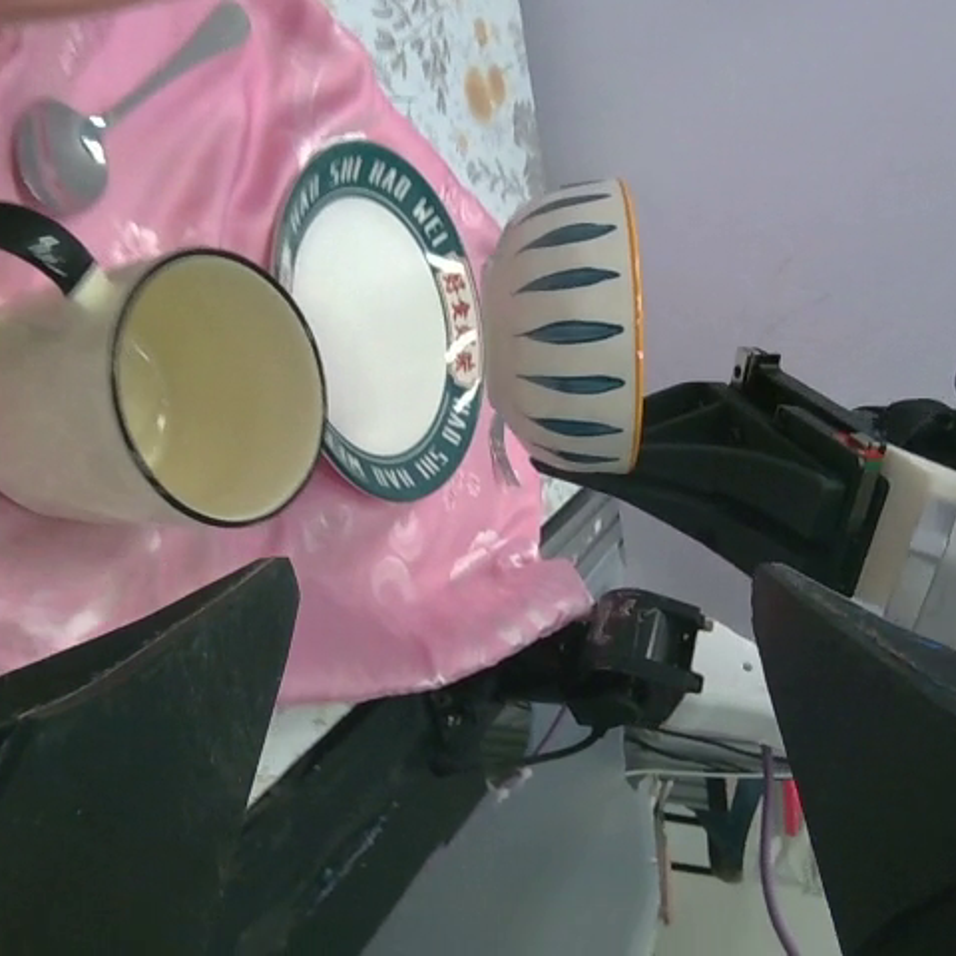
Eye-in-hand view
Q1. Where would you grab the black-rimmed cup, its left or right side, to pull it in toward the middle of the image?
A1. right

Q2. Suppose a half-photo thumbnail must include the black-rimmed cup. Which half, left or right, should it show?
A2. left

